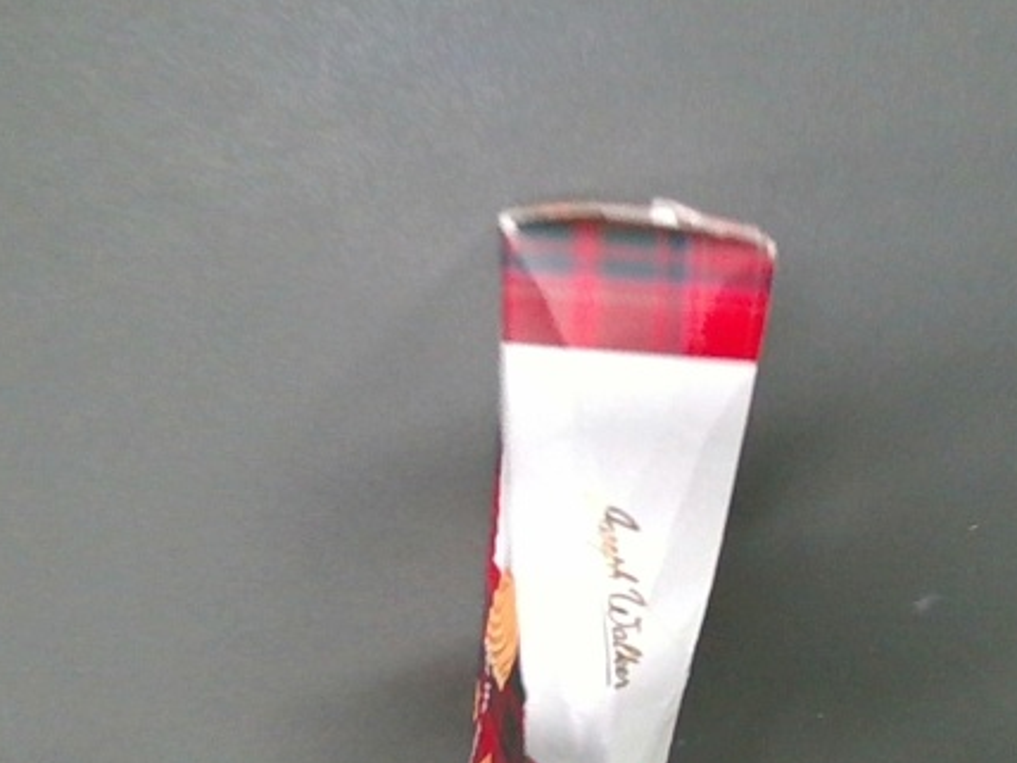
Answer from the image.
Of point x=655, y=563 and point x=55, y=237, point x=655, y=563 is higher.
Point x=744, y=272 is 4.0 in above the table.
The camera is 9.7 in above the table.
